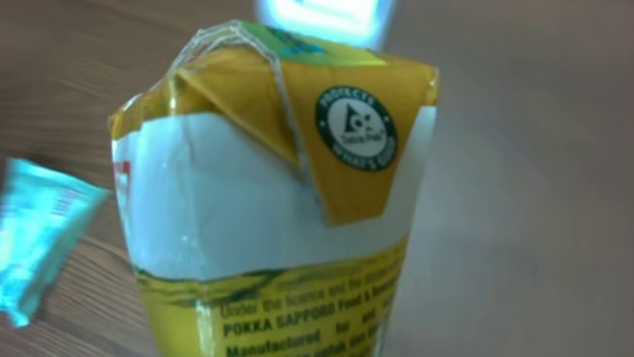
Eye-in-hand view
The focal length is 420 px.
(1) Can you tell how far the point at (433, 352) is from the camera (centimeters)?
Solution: 33.8 centimeters.
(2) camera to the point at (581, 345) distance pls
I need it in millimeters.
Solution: 337 millimeters.
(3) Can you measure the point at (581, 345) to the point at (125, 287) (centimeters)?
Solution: 37.2 centimeters.
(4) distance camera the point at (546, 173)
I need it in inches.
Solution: 14.4 inches.
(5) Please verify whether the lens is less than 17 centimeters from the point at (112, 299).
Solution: No.
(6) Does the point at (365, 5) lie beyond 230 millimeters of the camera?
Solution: Yes.
